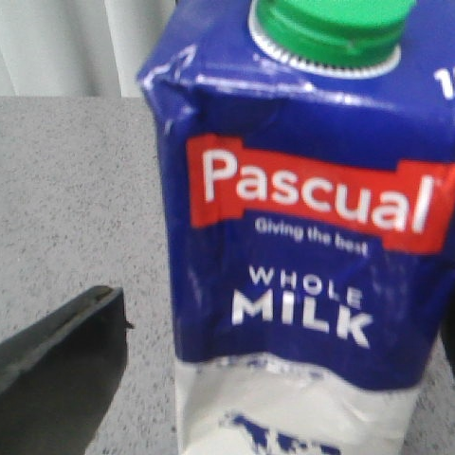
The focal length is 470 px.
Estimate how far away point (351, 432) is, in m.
0.135
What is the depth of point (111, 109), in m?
0.510
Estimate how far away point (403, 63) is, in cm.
9.5
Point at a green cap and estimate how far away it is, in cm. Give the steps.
Location: (330, 23)
Edges: (266, 34), (401, 34)
Size in the image = 401 - 266 = 135 px
Physical size: about 2.6 cm
Distance from the camera = focal length * physical size / size in the image = 470 * 2.6 / 135 = 9.1 cm
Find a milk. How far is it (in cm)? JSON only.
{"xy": [326, 238], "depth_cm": 10.3}
